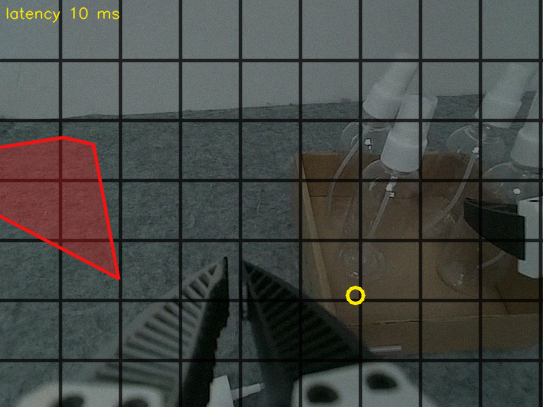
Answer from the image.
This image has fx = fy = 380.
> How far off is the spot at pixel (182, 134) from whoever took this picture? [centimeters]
46.4
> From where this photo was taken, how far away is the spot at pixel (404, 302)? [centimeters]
31.8
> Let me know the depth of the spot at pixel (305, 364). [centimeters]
8.5
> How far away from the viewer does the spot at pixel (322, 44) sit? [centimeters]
50.0
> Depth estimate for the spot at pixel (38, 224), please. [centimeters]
35.9
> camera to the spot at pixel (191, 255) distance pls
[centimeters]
33.9
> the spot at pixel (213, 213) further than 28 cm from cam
yes
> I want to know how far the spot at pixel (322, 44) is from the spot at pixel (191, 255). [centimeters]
33.2
